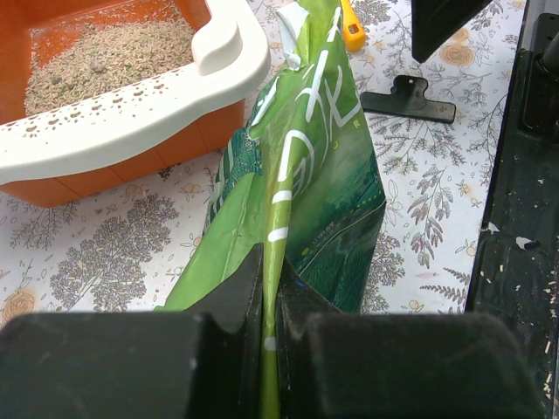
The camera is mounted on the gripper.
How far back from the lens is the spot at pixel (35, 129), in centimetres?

24.4 centimetres or so.

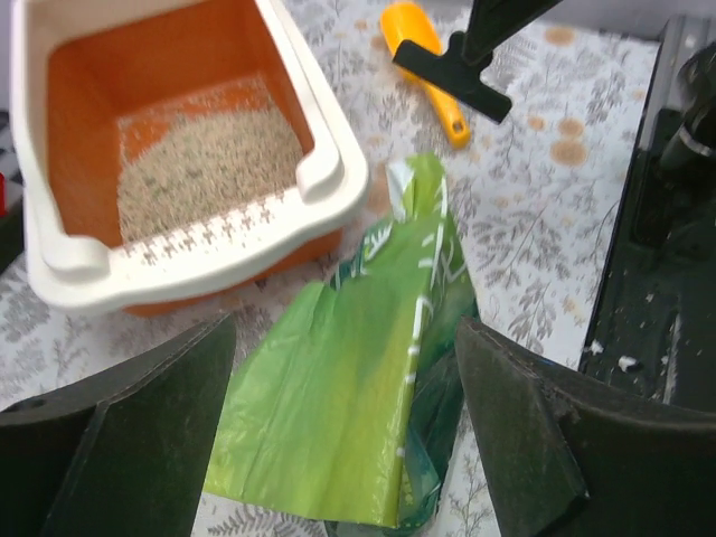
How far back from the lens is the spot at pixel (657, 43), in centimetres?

57.7 centimetres or so.

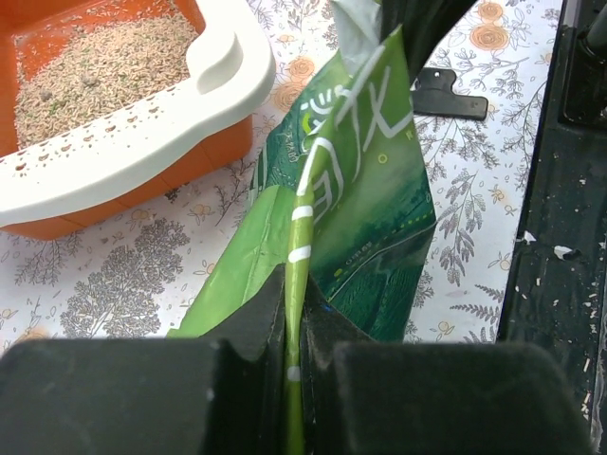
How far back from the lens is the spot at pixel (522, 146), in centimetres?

33.9 centimetres or so.

